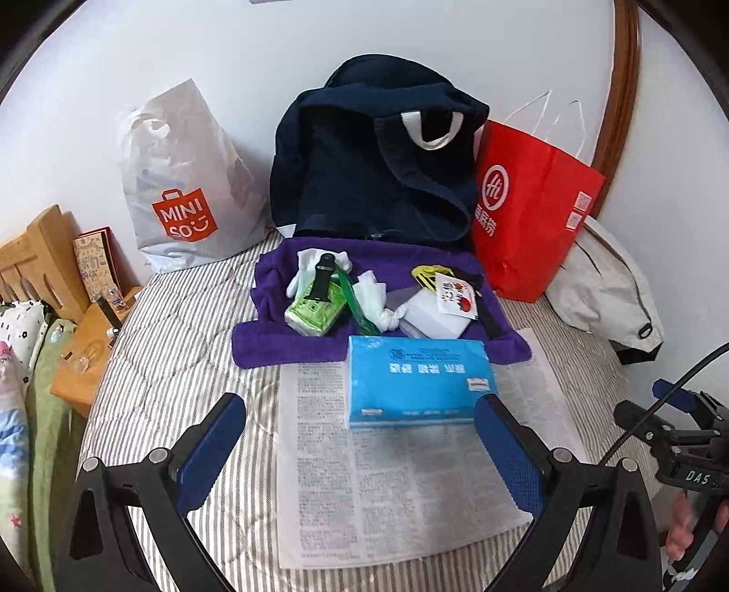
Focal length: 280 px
Between the spot at pixel x=419, y=259 and the spot at pixel x=387, y=298, which is at greater depth? spot at pixel x=419, y=259
Determine whether the spot at pixel x=461, y=314 is positioned at a distance of less than 30in from the camera. yes
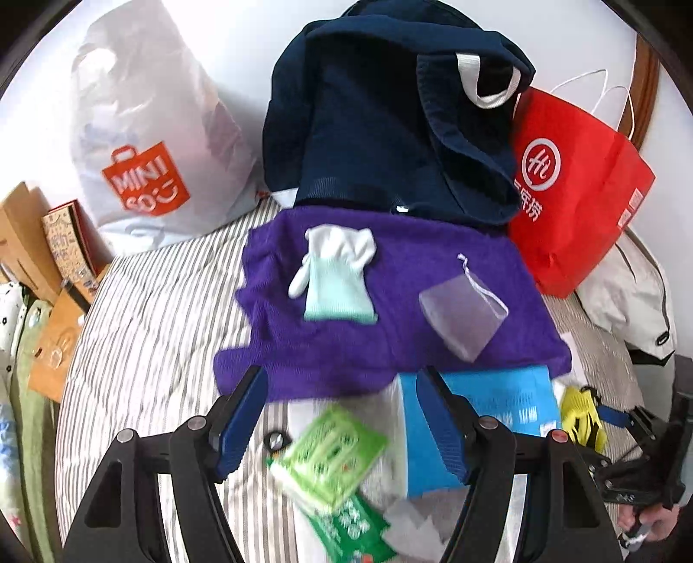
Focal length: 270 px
Between the spot at pixel x=318, y=179 and the spot at pixel x=515, y=424, which is at greater depth? spot at pixel x=318, y=179
Determine whether the spot at pixel x=186, y=102 is positioned at a distance of less than 3in from the camera. no
